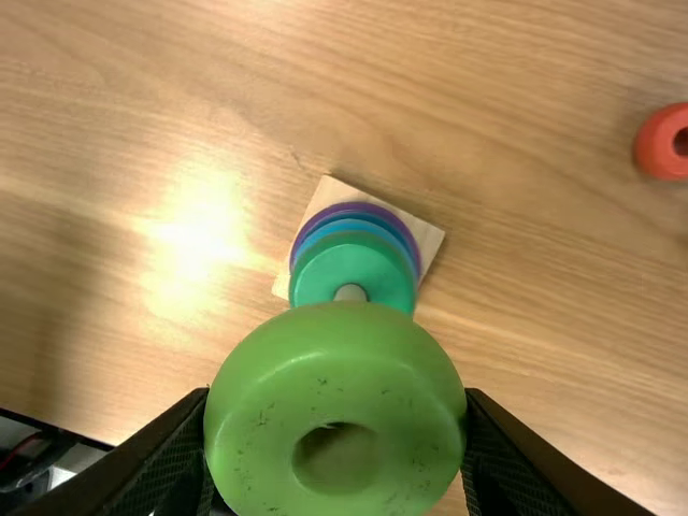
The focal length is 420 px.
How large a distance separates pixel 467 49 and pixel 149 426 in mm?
260

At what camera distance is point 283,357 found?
75 millimetres

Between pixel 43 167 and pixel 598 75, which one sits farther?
pixel 43 167

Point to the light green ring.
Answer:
[334,366]

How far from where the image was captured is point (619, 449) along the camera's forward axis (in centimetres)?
29.7

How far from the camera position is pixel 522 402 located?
295 millimetres

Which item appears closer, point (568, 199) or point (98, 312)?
point (568, 199)

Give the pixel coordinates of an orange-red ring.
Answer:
(667, 143)

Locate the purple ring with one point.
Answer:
[399, 228]

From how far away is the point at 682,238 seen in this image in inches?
10.38

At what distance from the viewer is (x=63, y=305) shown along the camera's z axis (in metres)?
0.304

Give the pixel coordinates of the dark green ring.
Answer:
(370, 261)

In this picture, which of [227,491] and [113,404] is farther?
[113,404]

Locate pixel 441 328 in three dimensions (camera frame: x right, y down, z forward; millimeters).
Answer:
(72, 47, 288)

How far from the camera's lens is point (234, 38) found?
0.258 m

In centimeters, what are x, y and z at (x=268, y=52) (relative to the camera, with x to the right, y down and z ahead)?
(-4.3, -12.9, 25.8)

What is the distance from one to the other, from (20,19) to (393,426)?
1.108 feet

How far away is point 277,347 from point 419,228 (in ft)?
0.626

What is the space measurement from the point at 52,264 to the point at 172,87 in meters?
0.155

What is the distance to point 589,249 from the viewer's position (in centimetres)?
26.9

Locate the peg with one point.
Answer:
[350,292]

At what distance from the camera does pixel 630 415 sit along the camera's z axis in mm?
291
